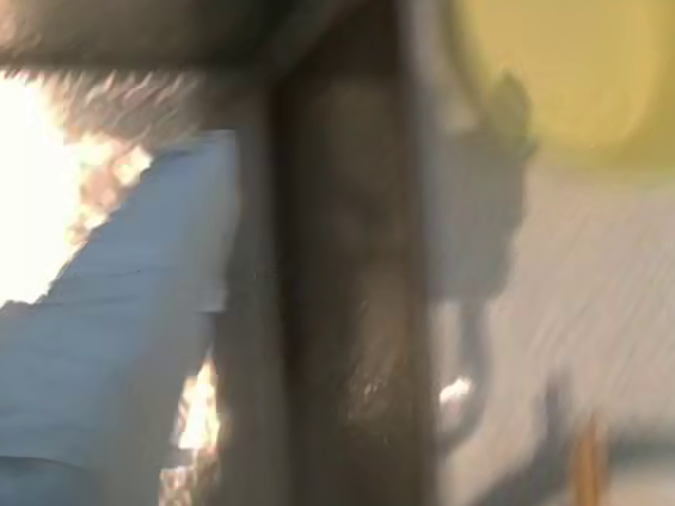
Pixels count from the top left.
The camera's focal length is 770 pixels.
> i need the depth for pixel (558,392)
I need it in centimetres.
Around 28.0 cm.
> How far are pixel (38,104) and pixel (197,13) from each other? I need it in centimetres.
Around 13.5 cm.
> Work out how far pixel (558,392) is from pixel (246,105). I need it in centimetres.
Around 27.6 cm.
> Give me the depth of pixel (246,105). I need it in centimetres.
Around 47.3 cm.
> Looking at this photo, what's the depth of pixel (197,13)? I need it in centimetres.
Around 36.4 cm.
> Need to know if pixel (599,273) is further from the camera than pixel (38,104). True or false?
False.
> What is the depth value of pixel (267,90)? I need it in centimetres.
Around 47.0 cm.
